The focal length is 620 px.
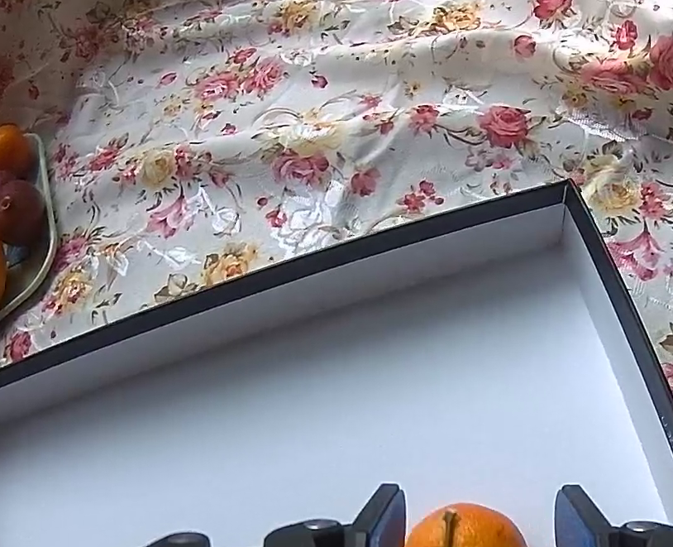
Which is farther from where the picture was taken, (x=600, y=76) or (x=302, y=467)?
(x=600, y=76)

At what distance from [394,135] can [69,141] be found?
0.747 ft

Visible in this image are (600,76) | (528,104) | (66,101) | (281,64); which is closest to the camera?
(600,76)

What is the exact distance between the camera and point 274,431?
23.5 cm

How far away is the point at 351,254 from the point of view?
0.22 meters

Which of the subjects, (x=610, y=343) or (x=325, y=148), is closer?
(x=610, y=343)

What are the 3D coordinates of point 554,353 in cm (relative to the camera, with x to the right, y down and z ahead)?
(8.2, 3.0, 22.0)

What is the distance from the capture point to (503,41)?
0.926 ft

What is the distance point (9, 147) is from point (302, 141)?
0.682 feet

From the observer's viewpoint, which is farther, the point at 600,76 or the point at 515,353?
the point at 600,76

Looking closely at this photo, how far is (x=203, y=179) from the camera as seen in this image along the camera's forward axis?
1.008 feet

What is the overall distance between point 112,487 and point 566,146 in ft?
0.82

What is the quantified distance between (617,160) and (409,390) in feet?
0.46

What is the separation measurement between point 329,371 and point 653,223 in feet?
0.49

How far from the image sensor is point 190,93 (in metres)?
0.36

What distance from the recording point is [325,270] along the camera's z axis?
0.23 meters

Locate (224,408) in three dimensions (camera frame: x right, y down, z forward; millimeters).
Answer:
(-47, 53, 245)

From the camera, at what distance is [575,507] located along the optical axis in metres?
0.11

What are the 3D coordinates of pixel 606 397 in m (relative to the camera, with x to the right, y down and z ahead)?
(0.098, 0.045, 0.207)

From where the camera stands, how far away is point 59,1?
1.197ft

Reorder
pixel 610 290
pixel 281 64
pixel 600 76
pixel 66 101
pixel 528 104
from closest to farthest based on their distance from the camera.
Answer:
1. pixel 610 290
2. pixel 600 76
3. pixel 528 104
4. pixel 281 64
5. pixel 66 101

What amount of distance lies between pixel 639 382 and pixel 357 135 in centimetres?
16.4

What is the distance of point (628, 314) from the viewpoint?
18.3 cm
